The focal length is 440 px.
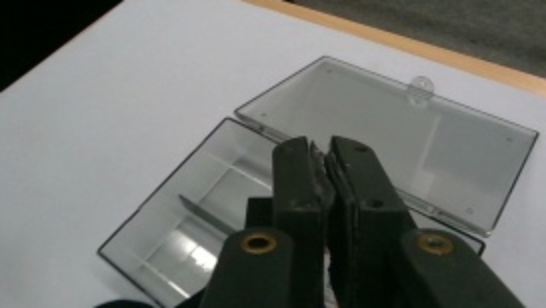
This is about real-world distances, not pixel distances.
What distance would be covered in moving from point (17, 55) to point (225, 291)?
1.060 metres

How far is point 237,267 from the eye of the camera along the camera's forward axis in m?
0.066

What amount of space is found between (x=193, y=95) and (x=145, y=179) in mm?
93

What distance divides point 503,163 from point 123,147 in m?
0.294

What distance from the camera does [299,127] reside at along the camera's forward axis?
307 millimetres

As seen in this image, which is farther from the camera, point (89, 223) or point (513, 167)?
point (89, 223)

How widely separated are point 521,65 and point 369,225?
1409 mm

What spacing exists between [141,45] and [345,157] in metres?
0.405

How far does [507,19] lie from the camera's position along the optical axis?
138.5 cm

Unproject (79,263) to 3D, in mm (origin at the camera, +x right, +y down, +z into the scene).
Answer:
(-136, 77, 309)

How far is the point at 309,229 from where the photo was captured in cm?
7.8

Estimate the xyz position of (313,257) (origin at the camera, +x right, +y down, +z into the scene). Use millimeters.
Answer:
(7, 19, 79)

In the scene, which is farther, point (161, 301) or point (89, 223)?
point (89, 223)

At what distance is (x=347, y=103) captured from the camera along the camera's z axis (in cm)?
34.9

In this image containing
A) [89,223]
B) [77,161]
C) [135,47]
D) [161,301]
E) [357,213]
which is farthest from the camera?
[135,47]

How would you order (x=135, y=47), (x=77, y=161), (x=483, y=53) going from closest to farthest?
(x=77, y=161) < (x=135, y=47) < (x=483, y=53)

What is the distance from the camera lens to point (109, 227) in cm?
32.3

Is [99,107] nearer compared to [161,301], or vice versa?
[161,301]

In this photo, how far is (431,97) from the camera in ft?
1.120

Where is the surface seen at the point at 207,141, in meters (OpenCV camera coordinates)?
(-0.045, -0.009, 0.297)

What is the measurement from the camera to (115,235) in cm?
26.2

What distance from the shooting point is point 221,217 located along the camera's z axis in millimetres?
306

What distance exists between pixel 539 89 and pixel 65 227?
392 mm
